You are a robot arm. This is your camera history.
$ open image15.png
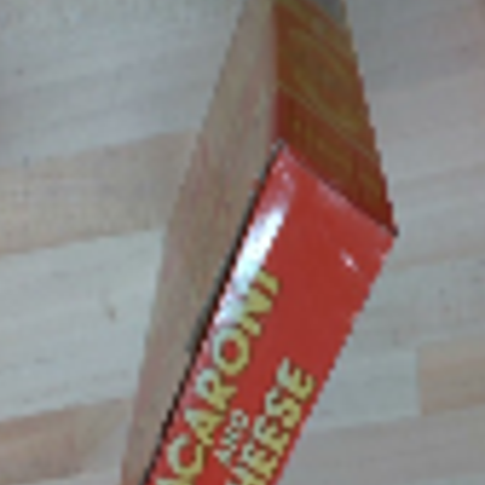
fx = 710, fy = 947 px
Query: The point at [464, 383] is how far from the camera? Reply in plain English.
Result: I'd say 0.362 m.
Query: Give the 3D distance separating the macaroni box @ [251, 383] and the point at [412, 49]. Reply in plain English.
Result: About 0.178 m.
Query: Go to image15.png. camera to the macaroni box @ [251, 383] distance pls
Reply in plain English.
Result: The depth is 0.178 m.
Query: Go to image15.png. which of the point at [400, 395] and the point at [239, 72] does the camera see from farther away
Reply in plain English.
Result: The point at [400, 395] lies farther out.
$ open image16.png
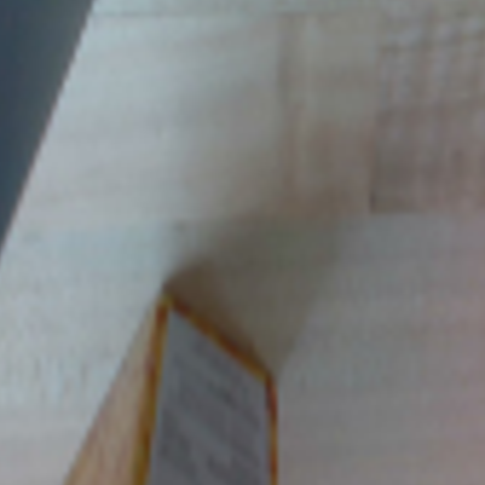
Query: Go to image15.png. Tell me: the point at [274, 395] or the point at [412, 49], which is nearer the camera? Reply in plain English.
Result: The point at [274, 395] sits closer.
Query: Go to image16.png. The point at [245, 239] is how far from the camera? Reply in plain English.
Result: The point at [245, 239] sits about 0.158 m away.
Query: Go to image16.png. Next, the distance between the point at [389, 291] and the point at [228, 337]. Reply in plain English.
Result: Roughly 0.038 m.
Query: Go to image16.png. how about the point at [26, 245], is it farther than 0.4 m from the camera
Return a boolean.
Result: False
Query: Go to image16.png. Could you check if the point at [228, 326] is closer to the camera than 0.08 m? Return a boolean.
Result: False
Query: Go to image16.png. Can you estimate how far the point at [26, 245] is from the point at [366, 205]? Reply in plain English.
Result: Straight line: 0.075 m.
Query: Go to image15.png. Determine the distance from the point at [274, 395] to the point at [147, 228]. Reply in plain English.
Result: Roughly 0.177 m in a straight line.
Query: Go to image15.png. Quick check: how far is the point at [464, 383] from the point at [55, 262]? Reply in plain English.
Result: It comes to 0.211 m.
